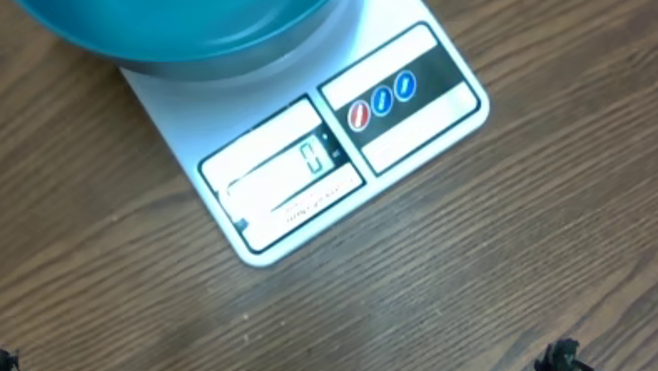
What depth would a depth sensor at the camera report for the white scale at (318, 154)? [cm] Roughly 27.6 centimetres.
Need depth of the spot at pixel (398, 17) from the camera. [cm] Roughly 28.8 centimetres.
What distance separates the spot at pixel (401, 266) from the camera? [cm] Roughly 28.4 centimetres.
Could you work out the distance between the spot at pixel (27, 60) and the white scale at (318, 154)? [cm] Roughly 18.0 centimetres.
